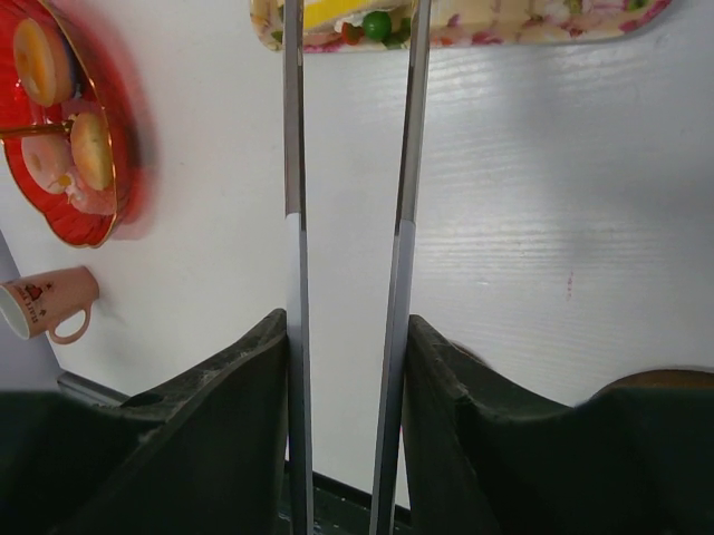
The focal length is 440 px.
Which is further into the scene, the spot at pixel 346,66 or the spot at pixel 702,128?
The spot at pixel 346,66
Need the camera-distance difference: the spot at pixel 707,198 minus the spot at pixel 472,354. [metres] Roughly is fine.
-0.09 m
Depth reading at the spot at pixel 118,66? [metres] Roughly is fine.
0.37 m
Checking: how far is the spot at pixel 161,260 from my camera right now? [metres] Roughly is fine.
0.44 m
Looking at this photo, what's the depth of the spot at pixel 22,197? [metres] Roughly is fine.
0.58 m
